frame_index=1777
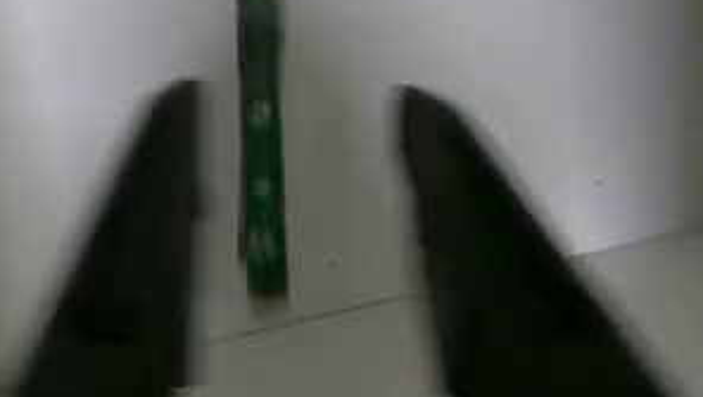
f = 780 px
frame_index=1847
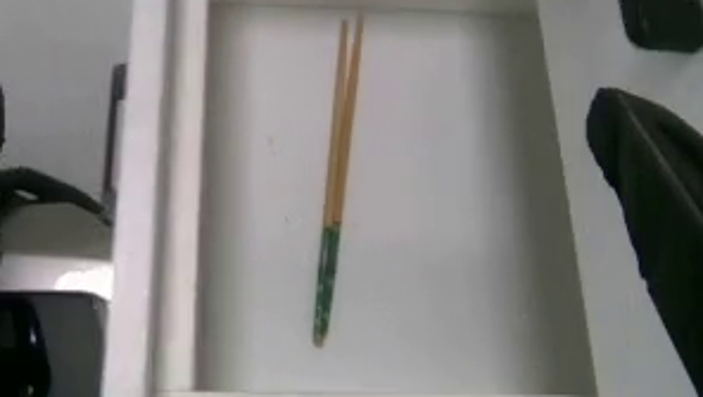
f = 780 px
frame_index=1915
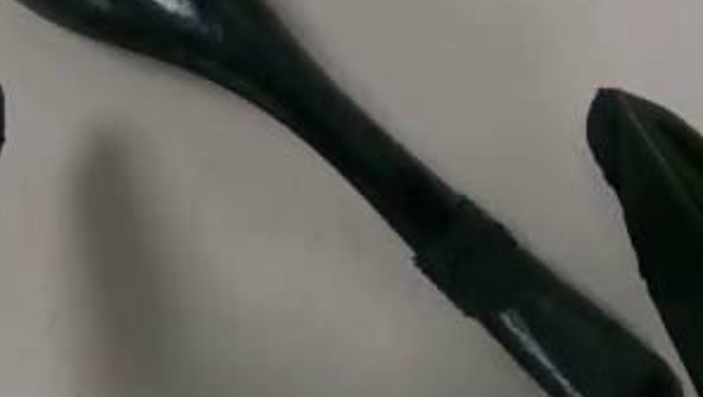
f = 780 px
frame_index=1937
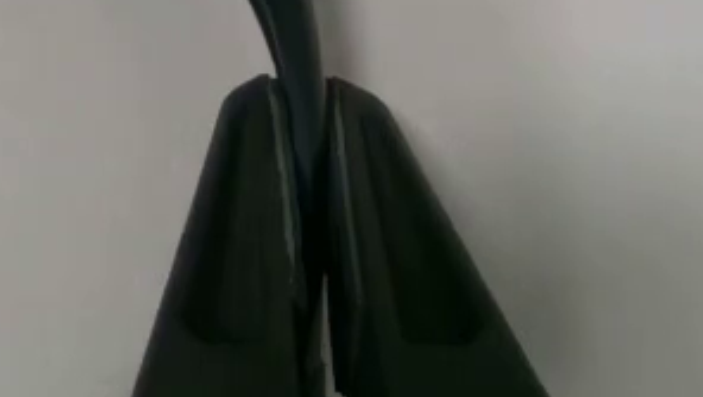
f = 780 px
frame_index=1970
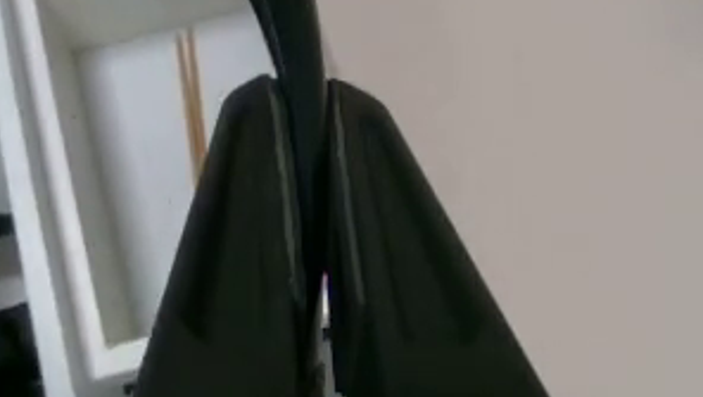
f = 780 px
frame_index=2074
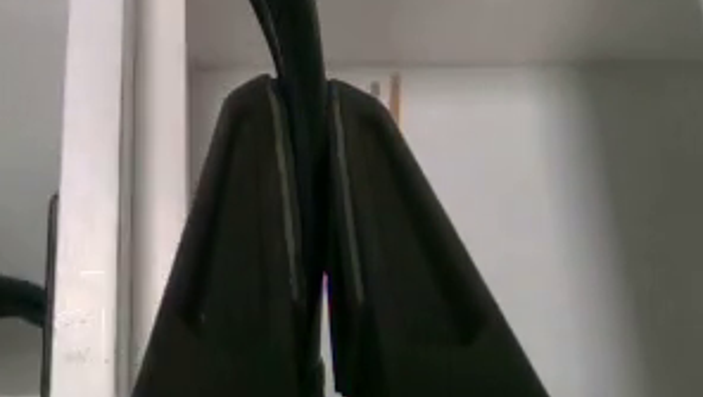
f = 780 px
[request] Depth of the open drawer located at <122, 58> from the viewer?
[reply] 23.7 centimeters
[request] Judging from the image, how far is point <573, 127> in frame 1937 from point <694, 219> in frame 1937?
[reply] 2.5 centimeters
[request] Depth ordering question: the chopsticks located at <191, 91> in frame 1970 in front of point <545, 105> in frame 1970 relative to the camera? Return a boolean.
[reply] false
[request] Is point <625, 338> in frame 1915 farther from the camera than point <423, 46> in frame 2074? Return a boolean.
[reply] false
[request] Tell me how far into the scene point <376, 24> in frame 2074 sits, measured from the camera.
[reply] 38.2 centimeters
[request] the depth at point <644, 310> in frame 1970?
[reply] 24.8 centimeters
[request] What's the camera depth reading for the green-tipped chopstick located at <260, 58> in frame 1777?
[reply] 19.4 centimeters
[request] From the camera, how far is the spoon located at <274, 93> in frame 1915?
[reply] 13.9 centimeters
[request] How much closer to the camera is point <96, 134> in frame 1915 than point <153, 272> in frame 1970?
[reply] 47.5 centimeters
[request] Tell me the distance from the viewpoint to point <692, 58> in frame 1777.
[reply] 22.8 centimeters
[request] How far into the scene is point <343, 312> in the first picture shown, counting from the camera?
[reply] 22.7 centimeters
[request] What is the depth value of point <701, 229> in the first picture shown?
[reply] 24.7 centimeters
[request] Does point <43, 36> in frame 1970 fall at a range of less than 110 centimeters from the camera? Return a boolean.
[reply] true
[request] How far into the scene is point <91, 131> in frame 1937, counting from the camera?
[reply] 11.7 centimeters
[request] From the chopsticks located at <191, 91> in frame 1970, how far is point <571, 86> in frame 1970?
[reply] 43.6 centimeters
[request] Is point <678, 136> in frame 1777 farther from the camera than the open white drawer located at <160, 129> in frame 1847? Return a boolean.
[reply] false
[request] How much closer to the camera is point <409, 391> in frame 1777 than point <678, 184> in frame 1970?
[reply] 5.6 centimeters
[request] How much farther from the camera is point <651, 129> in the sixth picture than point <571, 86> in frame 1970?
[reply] 15.8 centimeters
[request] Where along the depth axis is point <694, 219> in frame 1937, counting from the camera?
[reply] 13.6 centimeters
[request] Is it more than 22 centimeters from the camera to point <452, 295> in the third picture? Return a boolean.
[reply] false
